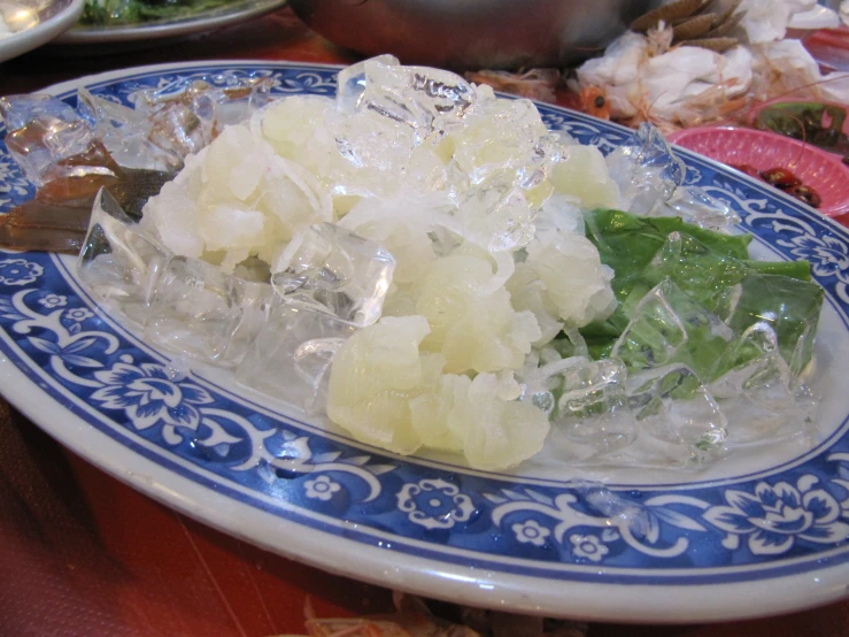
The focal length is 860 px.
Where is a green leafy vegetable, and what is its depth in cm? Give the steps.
Location: (697, 294)
Endpoints: (603, 262), (815, 324)
Size in pixels = √((815 - 603)² + (324 - 262)²) = 221 px
Actual size ≈ 7.2 cm
Depth = focal length · actual size / size in pixels = 860 · 7.2 / 221 = 28.0 cm
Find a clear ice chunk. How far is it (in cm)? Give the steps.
Location: (407, 94)
Endpoints: (339, 82), (470, 107)
Size in pixels = √((470 - 339)² + (107 - 82)²) = 133 px
Actual size ≈ 4.7 cm
Depth = focal length · actual size / size in pixels = 860 · 4.7 / 133 = 30.4 cm
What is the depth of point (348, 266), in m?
0.250
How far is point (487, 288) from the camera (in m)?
0.250
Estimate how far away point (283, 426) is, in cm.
23.3
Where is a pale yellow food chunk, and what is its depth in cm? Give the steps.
Location: (383, 382)
Endpoints: (365, 442), (400, 319)
Size in pixels = √((400 - 365)² + (442 - 319)²) = 128 px
Actual size ≈ 3.4 cm
Depth = focal length · actual size / size in pixels = 860 · 3.4 / 128 = 22.8 cm
